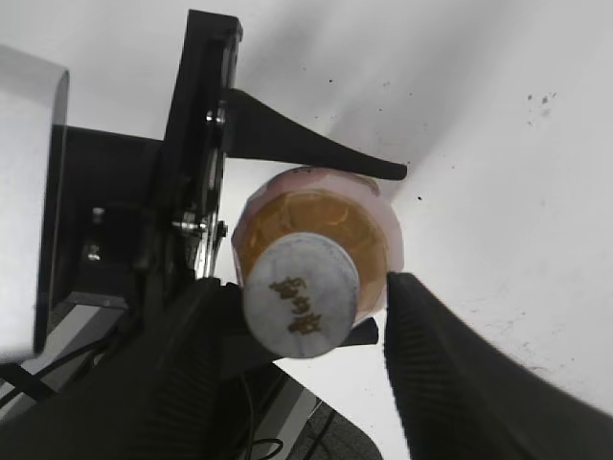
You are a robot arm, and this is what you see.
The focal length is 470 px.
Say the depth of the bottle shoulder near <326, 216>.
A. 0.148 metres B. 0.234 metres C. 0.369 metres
A. 0.148 metres
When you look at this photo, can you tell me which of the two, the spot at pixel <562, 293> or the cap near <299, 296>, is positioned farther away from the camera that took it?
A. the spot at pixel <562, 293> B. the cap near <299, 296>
A. the spot at pixel <562, 293>
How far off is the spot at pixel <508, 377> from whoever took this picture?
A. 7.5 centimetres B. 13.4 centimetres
A. 7.5 centimetres
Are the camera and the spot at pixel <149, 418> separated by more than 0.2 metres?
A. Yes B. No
B. No
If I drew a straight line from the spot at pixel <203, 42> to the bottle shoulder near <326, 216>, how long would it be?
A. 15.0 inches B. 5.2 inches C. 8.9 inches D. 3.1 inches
D. 3.1 inches
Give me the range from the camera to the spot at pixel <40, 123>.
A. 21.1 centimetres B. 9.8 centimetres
B. 9.8 centimetres
